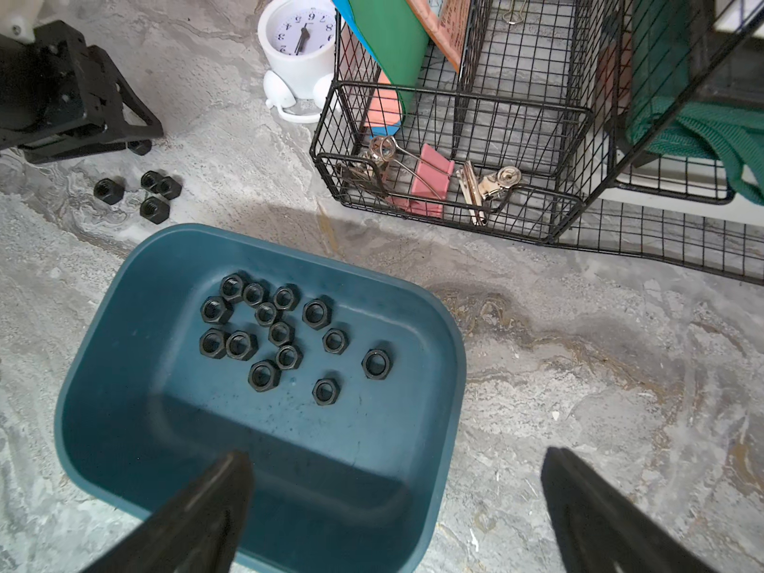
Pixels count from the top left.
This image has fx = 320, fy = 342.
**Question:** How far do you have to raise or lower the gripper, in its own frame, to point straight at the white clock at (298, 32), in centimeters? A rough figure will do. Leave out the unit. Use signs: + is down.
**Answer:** -15

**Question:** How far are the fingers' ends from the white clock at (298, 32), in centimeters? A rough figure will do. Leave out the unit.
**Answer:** 37

